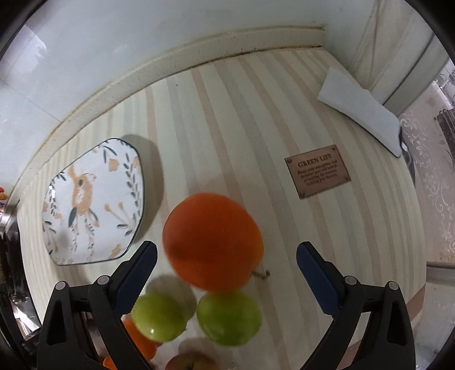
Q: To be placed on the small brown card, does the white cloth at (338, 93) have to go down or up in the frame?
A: down
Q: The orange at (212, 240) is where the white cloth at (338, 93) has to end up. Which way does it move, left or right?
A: left
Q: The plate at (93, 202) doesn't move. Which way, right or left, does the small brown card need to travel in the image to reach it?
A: left
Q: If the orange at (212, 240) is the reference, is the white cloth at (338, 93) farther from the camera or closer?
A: farther
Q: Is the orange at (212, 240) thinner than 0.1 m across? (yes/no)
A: yes
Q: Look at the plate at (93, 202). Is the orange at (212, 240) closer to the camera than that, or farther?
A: closer
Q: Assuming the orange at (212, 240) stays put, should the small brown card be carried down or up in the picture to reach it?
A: down
